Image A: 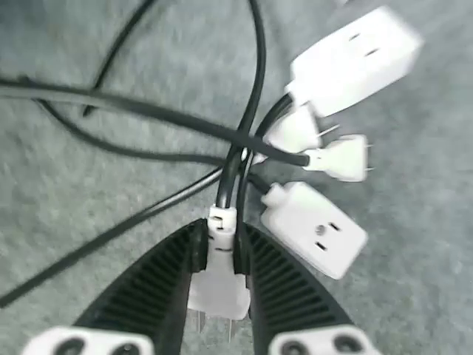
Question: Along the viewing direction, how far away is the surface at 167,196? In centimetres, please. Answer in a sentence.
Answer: The surface at 167,196 has a depth from the camera of 17.4 cm.

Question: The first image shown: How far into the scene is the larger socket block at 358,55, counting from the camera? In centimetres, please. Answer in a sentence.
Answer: The camera's distance to the larger socket block at 358,55 comes out to 15.1 cm.

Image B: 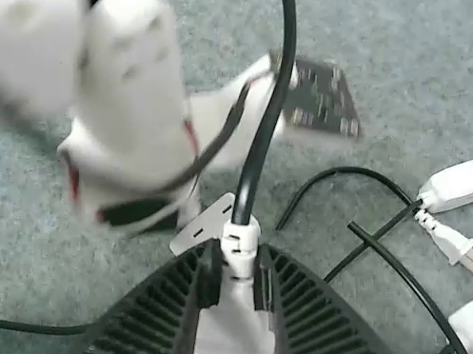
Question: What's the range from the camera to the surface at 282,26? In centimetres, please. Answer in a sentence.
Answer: The surface at 282,26 has a depth from the camera of 35.4 cm.

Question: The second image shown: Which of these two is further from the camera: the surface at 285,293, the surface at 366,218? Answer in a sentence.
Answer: Checking the surface at 285,293 against the surface at 366,218, the farther from the camera turns out to be the surface at 366,218.

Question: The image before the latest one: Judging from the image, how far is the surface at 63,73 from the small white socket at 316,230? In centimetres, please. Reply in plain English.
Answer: Straight-line distance, the surface at 63,73 to the small white socket at 316,230: 14.3 cm.

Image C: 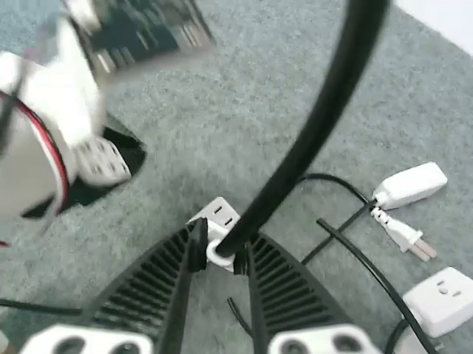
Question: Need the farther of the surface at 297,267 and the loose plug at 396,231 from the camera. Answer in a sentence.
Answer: Of the surface at 297,267 and the loose plug at 396,231, the more distant from the viewpoint is the loose plug at 396,231.

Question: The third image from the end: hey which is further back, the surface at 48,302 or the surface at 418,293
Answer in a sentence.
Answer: Measured from the camera, the farther of the surface at 48,302 and the surface at 418,293 is the surface at 418,293.

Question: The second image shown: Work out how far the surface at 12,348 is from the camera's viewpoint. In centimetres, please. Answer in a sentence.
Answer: Seen from the camera, the surface at 12,348 lies at a depth of 24.4 cm.

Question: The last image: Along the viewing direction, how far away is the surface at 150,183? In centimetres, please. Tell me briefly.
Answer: The surface at 150,183 is at a depth of 27.9 cm.

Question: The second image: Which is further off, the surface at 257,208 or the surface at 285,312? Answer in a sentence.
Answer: Of the two, the surface at 257,208 and the surface at 285,312, the farther is the surface at 257,208.

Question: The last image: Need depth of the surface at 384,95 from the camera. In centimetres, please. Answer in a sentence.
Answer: The camera is separated from the surface at 384,95 by 34.3 cm.

